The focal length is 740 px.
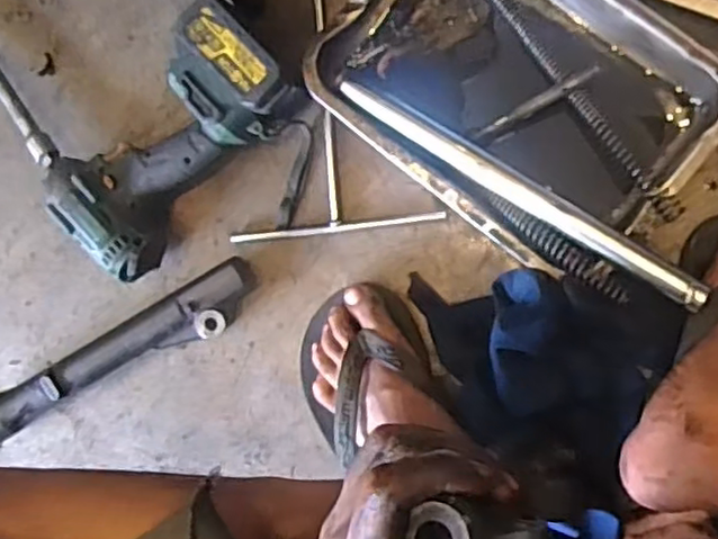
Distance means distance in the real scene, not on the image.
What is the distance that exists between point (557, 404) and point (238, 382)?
0.971 ft

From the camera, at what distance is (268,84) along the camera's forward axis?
61.0cm

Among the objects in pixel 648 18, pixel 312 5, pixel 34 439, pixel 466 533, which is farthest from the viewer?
pixel 34 439

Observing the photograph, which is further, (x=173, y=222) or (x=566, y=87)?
(x=173, y=222)

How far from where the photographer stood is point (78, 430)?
0.745 m

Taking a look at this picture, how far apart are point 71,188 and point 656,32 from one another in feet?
1.682

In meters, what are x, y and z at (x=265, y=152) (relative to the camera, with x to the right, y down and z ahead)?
(-0.086, -0.108, 0.678)

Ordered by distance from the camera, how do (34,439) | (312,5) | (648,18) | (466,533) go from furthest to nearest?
(34,439)
(312,5)
(648,18)
(466,533)

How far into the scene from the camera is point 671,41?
564 millimetres

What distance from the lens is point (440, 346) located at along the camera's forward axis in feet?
2.166

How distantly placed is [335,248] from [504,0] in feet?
0.855

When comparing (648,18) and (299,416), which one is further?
(299,416)

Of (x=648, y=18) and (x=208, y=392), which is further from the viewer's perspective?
(x=208, y=392)

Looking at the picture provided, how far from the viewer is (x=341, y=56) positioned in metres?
0.627

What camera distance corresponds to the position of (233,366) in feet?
2.308

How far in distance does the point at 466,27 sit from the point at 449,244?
19.4 cm

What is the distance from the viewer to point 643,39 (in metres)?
0.581

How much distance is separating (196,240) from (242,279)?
0.225 ft

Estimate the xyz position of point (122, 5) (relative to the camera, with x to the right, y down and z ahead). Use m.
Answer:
(-0.228, -0.255, 0.707)

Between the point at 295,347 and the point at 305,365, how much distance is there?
0.081 feet

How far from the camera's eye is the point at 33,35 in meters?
0.730

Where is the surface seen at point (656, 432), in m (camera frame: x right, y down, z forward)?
(0.217, 0.119, 0.541)

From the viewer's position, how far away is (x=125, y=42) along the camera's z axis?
27.73 inches
